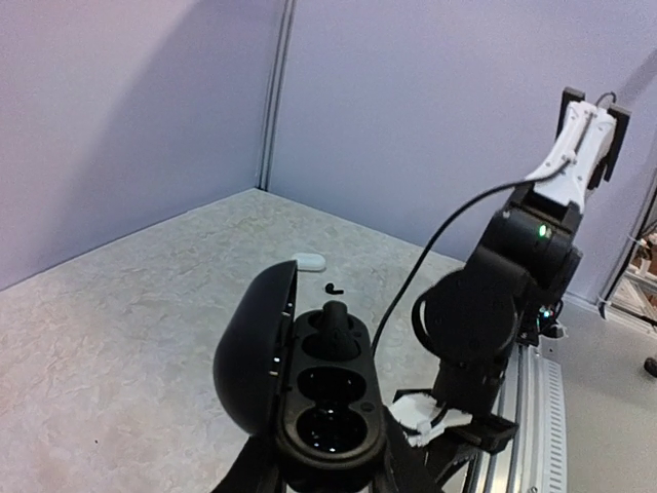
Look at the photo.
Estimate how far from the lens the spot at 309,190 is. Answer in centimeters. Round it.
101 cm
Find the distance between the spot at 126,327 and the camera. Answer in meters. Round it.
0.43 m
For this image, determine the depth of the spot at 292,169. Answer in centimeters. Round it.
101 cm
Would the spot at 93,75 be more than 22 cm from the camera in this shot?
yes
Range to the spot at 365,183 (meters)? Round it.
0.92 m
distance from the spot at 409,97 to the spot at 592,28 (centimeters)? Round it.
49 cm
